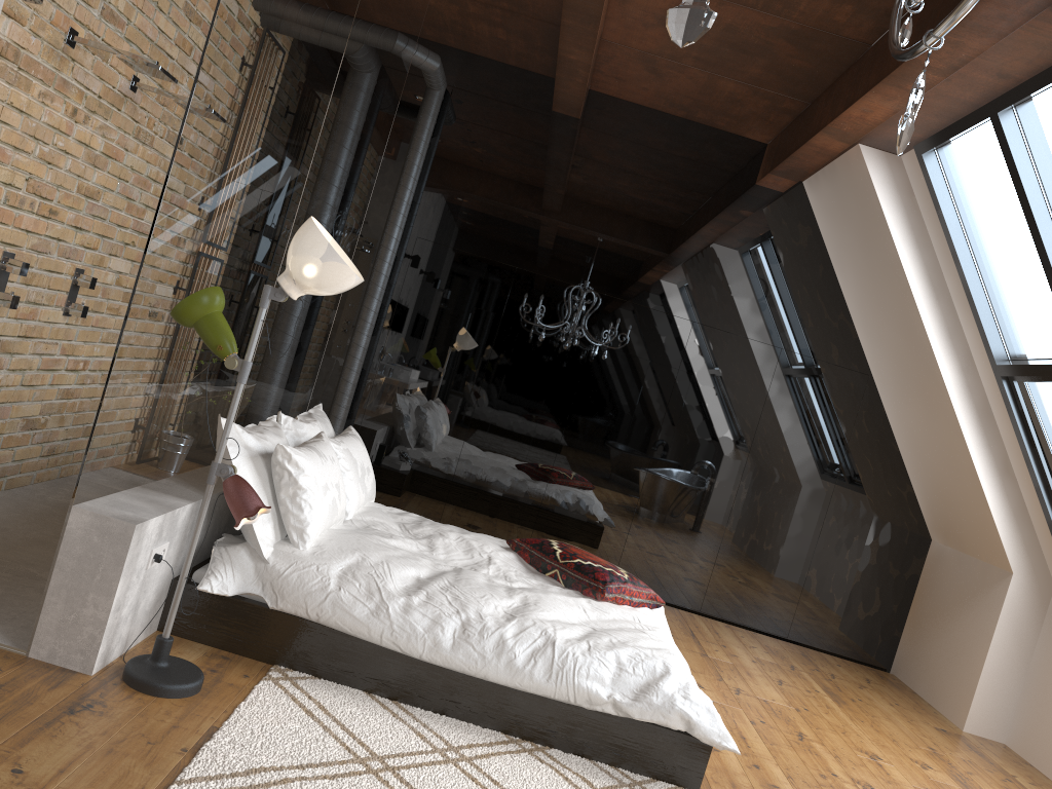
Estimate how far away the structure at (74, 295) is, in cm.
455.3
